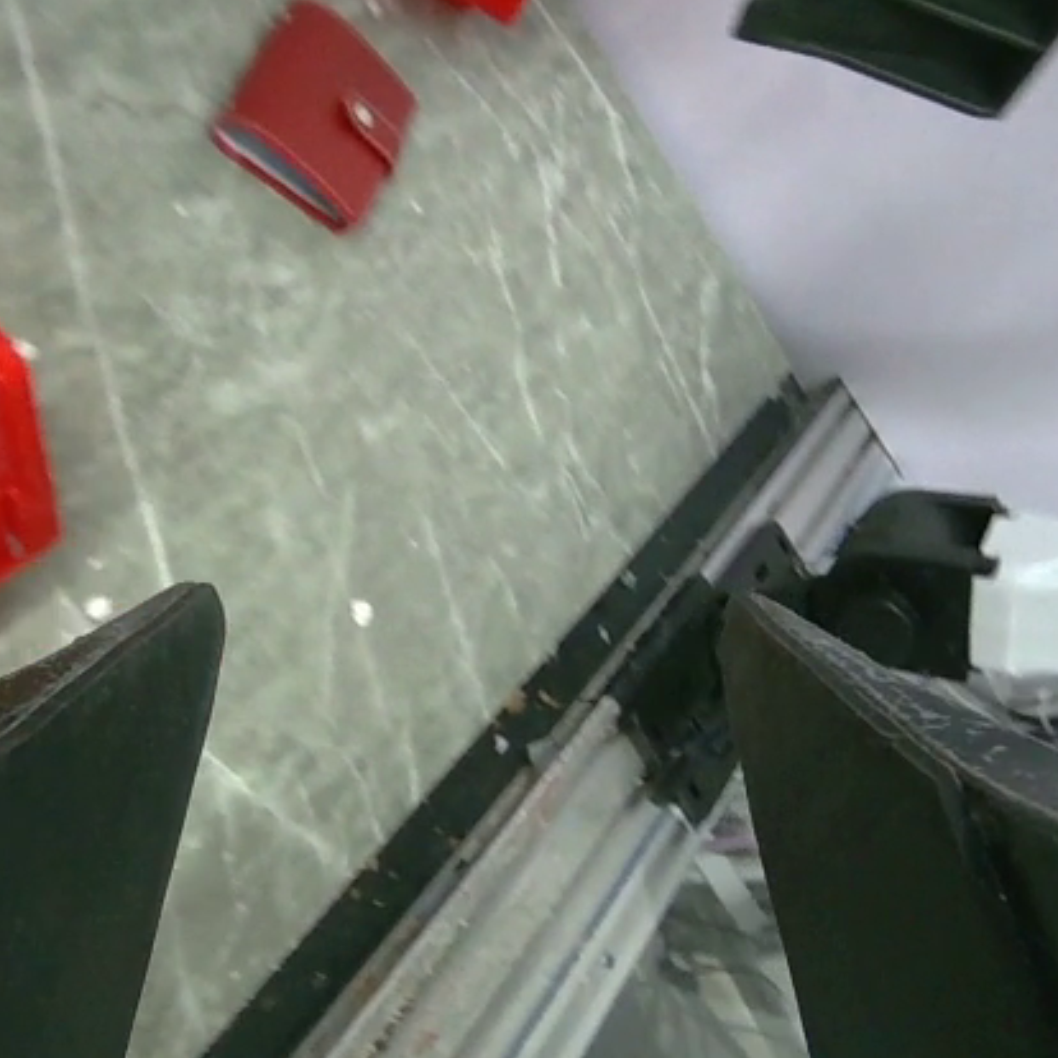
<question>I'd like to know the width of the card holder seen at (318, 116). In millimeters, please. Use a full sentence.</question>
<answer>The card holder seen at (318, 116) is approximately 77 mm in width.</answer>
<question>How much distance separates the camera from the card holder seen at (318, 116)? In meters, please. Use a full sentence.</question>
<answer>The estimated depth of the card holder seen at (318, 116) from the camera is 0.449 m.</answer>
